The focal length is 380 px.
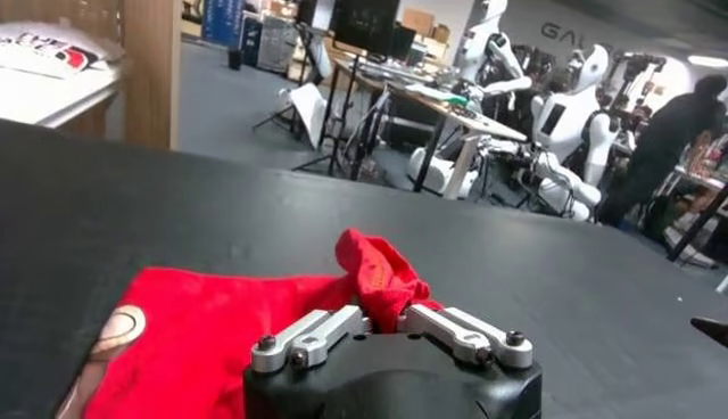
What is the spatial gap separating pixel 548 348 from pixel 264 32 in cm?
619.7

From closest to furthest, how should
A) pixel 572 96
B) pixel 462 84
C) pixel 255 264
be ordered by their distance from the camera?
pixel 255 264
pixel 572 96
pixel 462 84

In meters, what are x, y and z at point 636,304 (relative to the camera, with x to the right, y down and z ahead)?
(0.398, 0.137, 0.540)

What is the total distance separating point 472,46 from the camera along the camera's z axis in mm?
2730

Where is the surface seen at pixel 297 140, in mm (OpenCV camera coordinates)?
(-590, -615, 3302)

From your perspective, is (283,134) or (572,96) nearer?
(572,96)

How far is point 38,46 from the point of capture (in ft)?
2.408

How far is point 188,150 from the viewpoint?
2492 mm

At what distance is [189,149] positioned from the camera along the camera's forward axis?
251.8cm

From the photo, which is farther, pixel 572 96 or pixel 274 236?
pixel 572 96

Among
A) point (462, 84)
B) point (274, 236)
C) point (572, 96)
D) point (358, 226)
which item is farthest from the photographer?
point (462, 84)

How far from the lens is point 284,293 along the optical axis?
13.02 inches

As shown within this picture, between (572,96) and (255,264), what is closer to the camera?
(255,264)

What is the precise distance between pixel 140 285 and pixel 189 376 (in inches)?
3.97

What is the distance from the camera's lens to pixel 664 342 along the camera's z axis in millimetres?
471

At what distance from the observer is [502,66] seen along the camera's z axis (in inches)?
109.48

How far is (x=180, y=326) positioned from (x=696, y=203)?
14.841 ft

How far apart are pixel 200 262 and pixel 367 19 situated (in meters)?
2.019

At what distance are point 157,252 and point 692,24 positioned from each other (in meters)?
8.440

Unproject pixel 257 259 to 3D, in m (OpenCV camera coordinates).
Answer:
(-0.111, 0.051, 0.388)

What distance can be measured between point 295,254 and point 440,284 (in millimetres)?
175

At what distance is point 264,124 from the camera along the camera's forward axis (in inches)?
135.59

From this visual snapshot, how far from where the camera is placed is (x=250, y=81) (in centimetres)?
488.7
